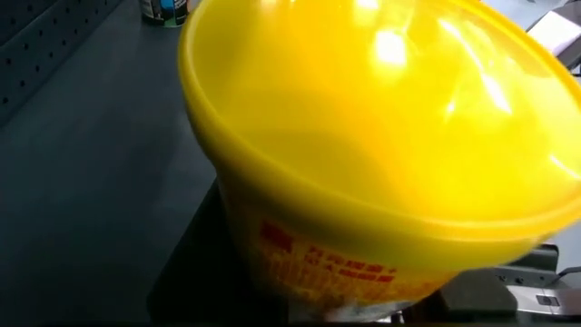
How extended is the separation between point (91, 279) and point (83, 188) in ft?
0.253

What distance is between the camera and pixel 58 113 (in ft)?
0.934

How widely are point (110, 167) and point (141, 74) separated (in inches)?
5.18

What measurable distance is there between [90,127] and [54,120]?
0.034m

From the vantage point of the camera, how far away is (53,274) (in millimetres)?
201

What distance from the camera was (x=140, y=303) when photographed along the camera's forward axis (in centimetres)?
20.0

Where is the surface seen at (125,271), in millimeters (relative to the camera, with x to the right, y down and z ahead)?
(-115, 71, 209)

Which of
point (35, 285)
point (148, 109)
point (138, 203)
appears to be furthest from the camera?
point (148, 109)

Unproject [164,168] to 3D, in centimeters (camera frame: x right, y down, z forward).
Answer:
(-11.0, -0.1, 26.2)

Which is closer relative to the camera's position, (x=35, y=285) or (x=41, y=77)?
(x=35, y=285)

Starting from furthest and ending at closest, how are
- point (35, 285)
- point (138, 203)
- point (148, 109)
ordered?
point (148, 109) → point (138, 203) → point (35, 285)

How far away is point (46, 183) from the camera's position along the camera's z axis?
0.239 metres

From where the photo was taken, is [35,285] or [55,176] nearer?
[35,285]

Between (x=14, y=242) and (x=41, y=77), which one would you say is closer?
(x=14, y=242)

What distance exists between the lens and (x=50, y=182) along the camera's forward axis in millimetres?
239

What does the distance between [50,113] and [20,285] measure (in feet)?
0.540

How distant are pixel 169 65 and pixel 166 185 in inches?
6.79

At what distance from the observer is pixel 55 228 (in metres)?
0.218

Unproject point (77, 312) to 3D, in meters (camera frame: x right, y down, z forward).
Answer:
(-0.136, 0.091, 0.191)

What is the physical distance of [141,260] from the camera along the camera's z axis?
0.215 metres

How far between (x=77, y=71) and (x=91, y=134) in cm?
10.4

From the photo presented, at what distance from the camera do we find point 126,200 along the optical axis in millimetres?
239

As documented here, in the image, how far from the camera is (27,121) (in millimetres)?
275
